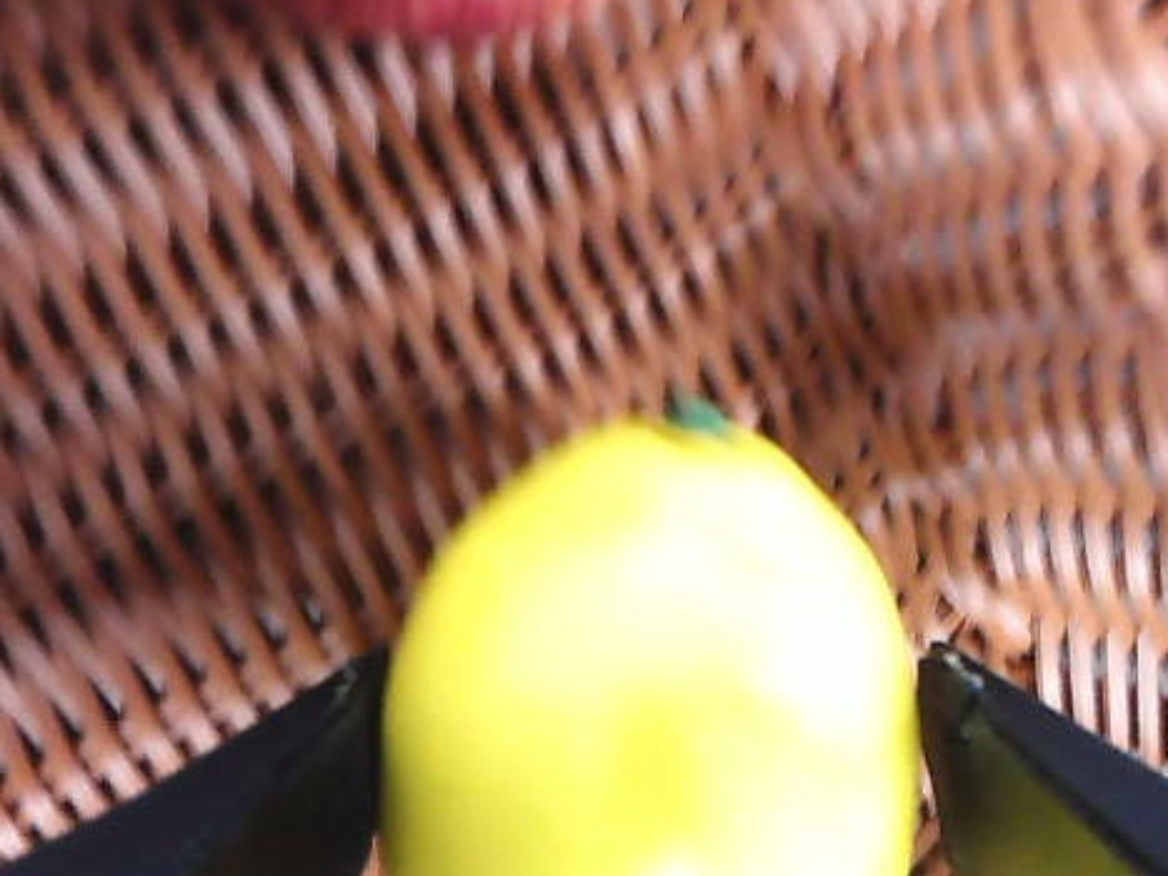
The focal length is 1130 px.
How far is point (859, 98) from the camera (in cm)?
13.8
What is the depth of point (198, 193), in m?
0.137
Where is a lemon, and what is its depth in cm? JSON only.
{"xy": [654, 739], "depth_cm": 10.5}
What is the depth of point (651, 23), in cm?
14.3
